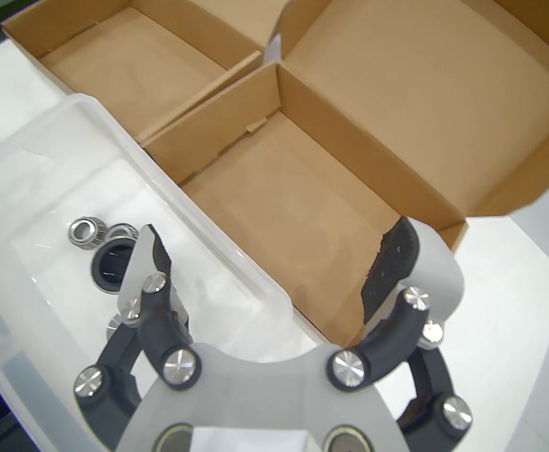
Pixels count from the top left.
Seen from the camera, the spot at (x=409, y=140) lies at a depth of 25.1 centimeters.
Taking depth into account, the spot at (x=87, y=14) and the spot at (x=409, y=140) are 53.8 centimeters apart.
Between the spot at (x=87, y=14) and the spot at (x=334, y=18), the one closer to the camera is the spot at (x=334, y=18).
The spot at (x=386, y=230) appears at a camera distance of 30.8 centimeters.
